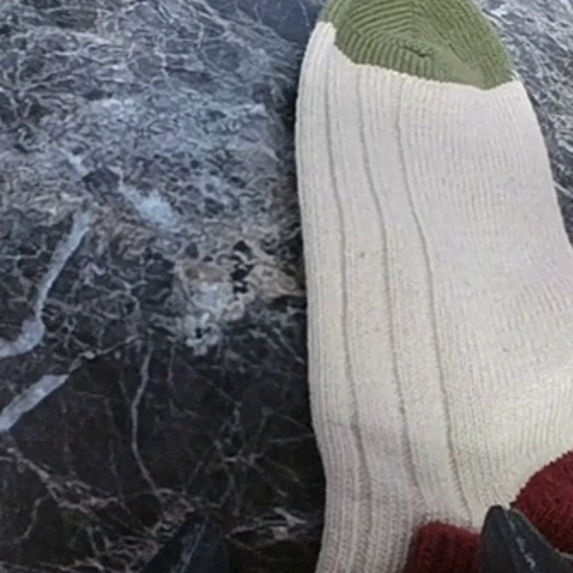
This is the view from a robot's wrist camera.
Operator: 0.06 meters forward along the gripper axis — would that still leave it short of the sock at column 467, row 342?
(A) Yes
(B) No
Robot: (B) No
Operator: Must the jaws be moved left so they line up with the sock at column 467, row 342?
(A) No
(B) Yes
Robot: (A) No
